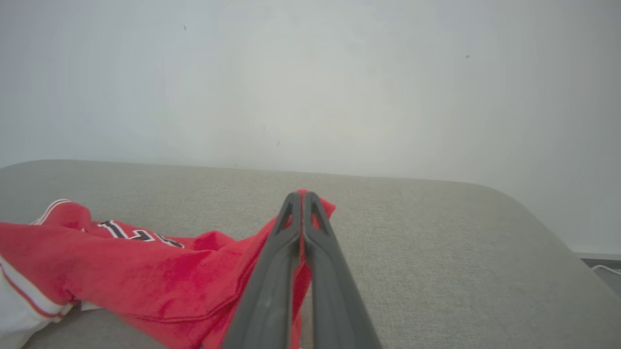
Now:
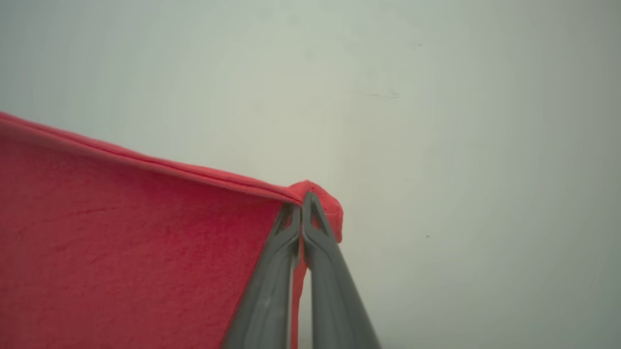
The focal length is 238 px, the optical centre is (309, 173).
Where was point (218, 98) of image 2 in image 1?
out of view
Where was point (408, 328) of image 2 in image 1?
[438, 173]
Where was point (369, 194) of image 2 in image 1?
[395, 22]
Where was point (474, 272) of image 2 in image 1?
[515, 103]
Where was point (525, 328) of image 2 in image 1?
[563, 159]
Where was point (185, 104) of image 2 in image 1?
out of view
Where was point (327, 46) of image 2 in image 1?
out of view
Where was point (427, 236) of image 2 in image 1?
[464, 67]
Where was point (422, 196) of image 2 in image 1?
[461, 14]
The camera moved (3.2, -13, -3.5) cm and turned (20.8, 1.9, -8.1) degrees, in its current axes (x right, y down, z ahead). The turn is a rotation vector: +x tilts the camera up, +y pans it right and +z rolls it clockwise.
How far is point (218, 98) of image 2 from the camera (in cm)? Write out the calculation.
In image 1: out of view, so can't triangulate
Depth by eye ≈ 55.9 cm
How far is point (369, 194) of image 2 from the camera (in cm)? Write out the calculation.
In image 1: (395, 22)
Lens distortion: small
Without the rotation = (395, 22) rotated by (-20.8, -1.9, 8.1) degrees = (388, 135)
Parallax in y = 135 - 194 = -59 px
Pixels from centre = 135 - 173 = -38 px
Depth = (focal length · move down - pixels from centre · move ahead) / parallax = (238 · (-13) - (-38) · (-3.5)) / (-59) = (-3094 - 133) / (-59) = -3227 / (-59) = 54.7 cm
